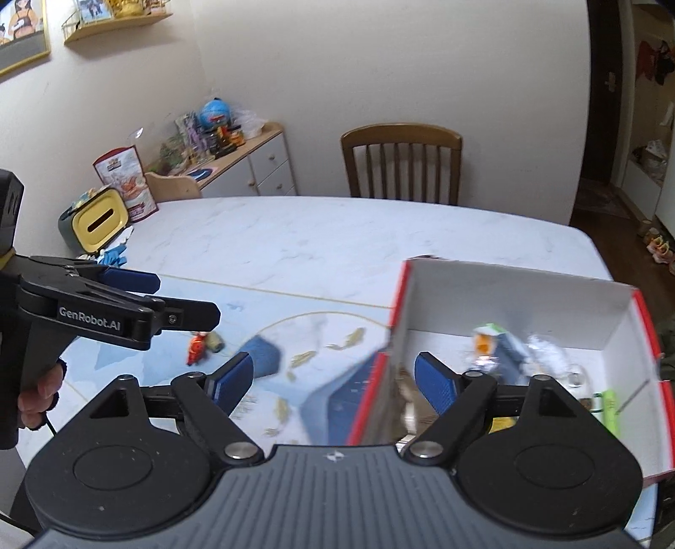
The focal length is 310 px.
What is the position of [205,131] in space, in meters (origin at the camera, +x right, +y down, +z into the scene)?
(-0.519, -0.602, 1.089)

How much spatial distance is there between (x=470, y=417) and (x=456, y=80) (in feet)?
3.958

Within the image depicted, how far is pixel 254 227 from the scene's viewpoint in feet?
2.089

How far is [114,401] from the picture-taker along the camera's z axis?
2.79 inches

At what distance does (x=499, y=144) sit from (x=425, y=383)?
1.211 m

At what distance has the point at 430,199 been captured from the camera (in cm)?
117.5

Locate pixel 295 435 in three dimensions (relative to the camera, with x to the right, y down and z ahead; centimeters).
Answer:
(-4.0, 15.6, 29.6)

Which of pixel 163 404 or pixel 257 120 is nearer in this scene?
pixel 163 404

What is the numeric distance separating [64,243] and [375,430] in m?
0.988

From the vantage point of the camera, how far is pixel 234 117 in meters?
1.176

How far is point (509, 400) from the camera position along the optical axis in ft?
0.268

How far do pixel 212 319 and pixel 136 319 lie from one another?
6.6 cm

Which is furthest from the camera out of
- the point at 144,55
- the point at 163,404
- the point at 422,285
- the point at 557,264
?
the point at 144,55

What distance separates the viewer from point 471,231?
0.516 metres

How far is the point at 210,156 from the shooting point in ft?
3.503

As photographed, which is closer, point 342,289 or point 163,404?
point 163,404

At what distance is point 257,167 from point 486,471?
1199 millimetres

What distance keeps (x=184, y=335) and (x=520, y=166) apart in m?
1.253

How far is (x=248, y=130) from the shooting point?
1.146 metres

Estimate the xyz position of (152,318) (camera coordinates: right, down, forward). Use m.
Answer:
(-0.087, 0.017, 0.132)

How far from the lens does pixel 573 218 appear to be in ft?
5.675

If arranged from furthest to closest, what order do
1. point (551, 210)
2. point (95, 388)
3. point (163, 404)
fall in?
point (551, 210) → point (95, 388) → point (163, 404)

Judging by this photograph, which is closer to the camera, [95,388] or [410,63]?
[95,388]
